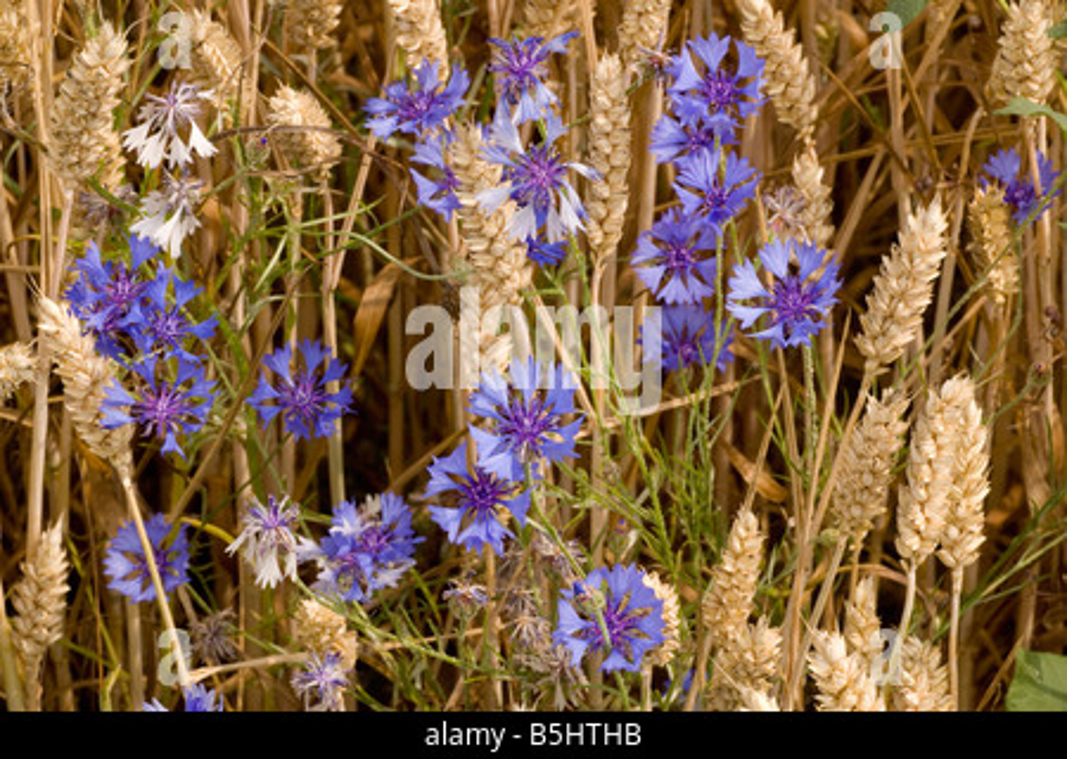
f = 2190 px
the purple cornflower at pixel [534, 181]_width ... 49 mm.
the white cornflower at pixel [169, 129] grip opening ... 36 mm.
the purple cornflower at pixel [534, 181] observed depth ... 769 mm.
